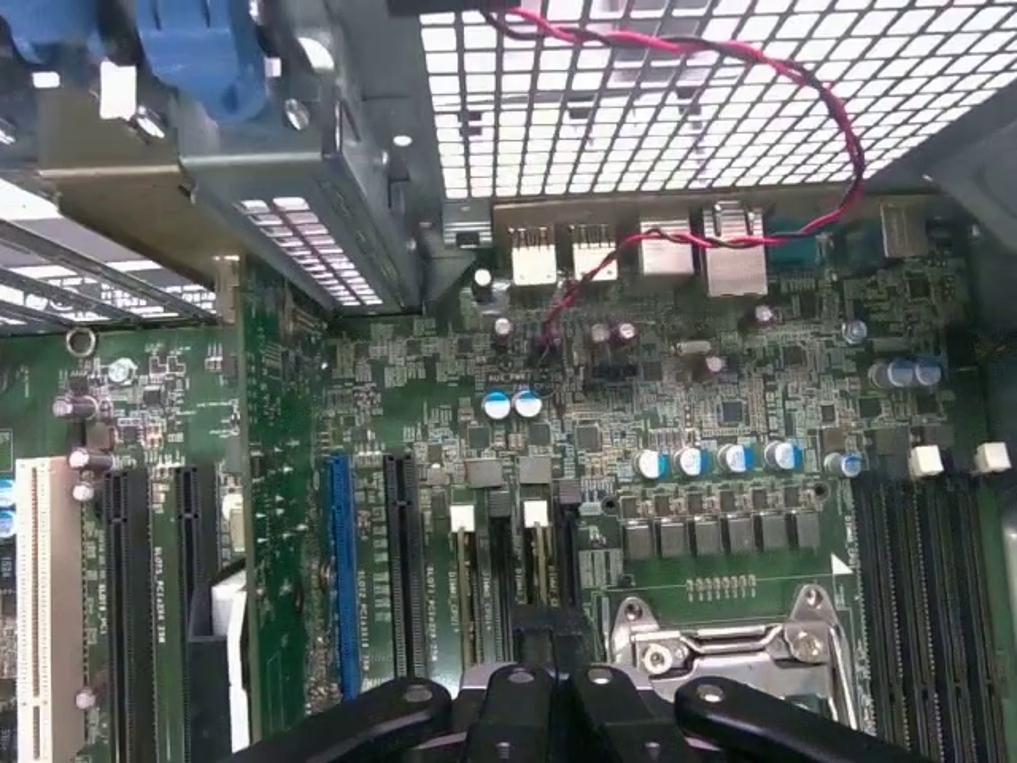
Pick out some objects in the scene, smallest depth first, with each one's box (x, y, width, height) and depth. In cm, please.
blue plastic latch: [137, 0, 132, 122], 7.3 cm
white expansion slot: [14, 458, 72, 305], 17.4 cm
cylindrical capacitor: [72, 482, 23, 20], 17.7 cm
cylindrical capacitor: [68, 447, 46, 24], 17.8 cm
cylindrical capacitor: [51, 396, 48, 25], 18.0 cm
black expansion slot: [100, 469, 56, 294], 18.1 cm
blue expansion slot: [327, 453, 35, 246], 18.3 cm
cylindrical capacitor: [470, 267, 23, 37], 18.6 cm
cylindrical capacitor: [512, 389, 30, 31], 18.6 cm
cylindrical capacitor: [481, 391, 31, 30], 18.6 cm
cylindrical capacitor: [634, 450, 33, 30], 18.7 cm
black expansion slot: [383, 453, 44, 224], 18.7 cm
cylindrical capacitor: [764, 440, 37, 31], 18.8 cm
cylindrical capacitor: [717, 443, 35, 31], 18.8 cm
cylindrical capacitor: [672, 447, 34, 31], 18.8 cm
cylindrical capacitor: [823, 451, 40, 27], 19.0 cm
cylindrical capacitor: [869, 358, 46, 30], 19.1 cm
cylindrical capacitor: [914, 358, 28, 31], 19.1 cm
cylindrical capacitor: [841, 320, 27, 27], 19.9 cm

